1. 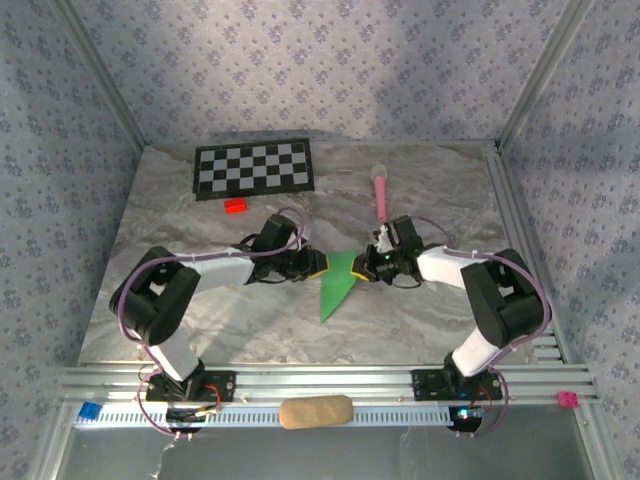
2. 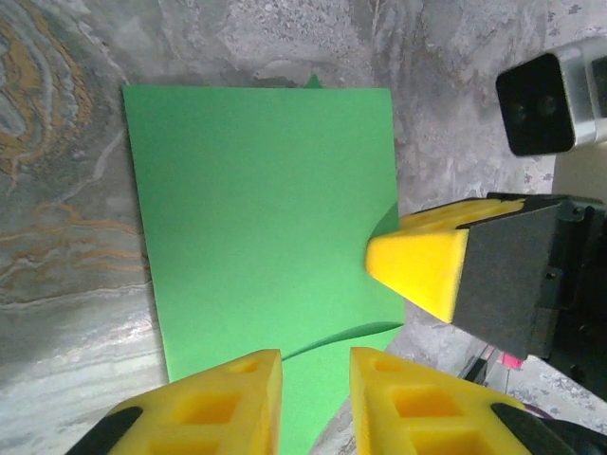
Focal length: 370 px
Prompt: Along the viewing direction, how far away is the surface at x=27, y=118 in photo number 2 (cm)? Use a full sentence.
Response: The surface at x=27, y=118 in photo number 2 has a depth from the camera of 8.3 cm.

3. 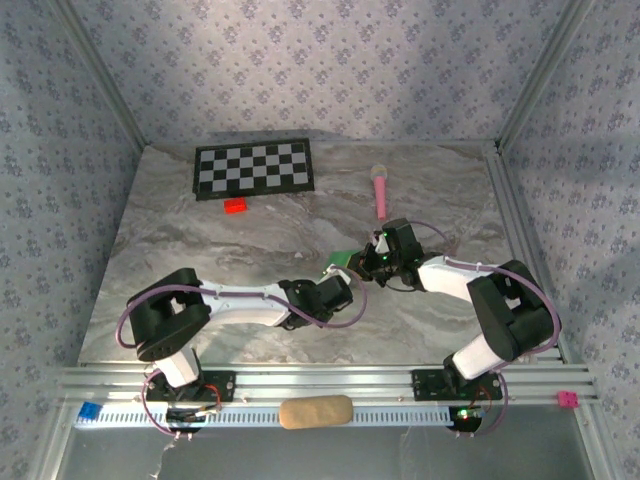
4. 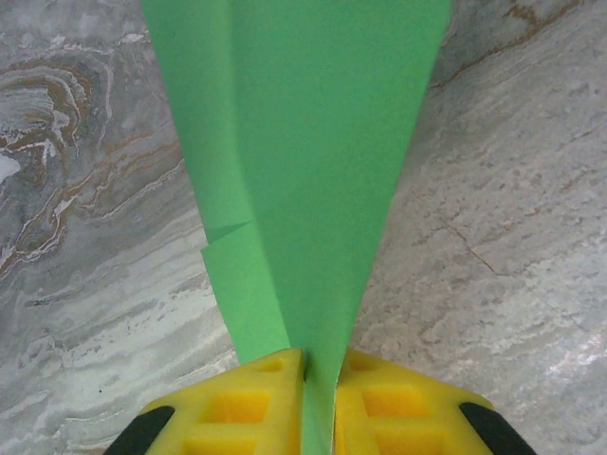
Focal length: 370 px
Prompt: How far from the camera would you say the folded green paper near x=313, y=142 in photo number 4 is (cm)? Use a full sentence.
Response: Along the camera's viewing axis, the folded green paper near x=313, y=142 in photo number 4 is 9.8 cm out.

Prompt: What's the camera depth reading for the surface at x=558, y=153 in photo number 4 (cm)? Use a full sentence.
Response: The surface at x=558, y=153 in photo number 4 lies at roughly 9.9 cm from the camera.

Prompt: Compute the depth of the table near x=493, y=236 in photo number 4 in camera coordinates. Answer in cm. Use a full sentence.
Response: The depth of the table near x=493, y=236 in photo number 4 is 10.1 cm.

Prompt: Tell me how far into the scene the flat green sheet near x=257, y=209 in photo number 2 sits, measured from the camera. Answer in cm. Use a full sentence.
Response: From the lens, the flat green sheet near x=257, y=209 in photo number 2 is about 12.8 cm away.

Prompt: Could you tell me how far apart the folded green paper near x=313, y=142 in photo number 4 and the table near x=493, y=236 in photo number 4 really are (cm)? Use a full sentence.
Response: A string stretched from the folded green paper near x=313, y=142 in photo number 4 to the table near x=493, y=236 in photo number 4 would measure 5.5 cm.

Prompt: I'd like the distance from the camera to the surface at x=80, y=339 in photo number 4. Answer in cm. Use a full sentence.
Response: The camera's distance to the surface at x=80, y=339 in photo number 4 comes out to 13.1 cm.

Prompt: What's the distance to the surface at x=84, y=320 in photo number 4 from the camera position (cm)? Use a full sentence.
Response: The camera's distance to the surface at x=84, y=320 in photo number 4 comes out to 13.1 cm.

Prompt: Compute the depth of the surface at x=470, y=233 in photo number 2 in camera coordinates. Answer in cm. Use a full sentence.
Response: The surface at x=470, y=233 in photo number 2 appears at a camera distance of 13.0 cm.

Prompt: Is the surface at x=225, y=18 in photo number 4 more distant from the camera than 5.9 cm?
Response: yep

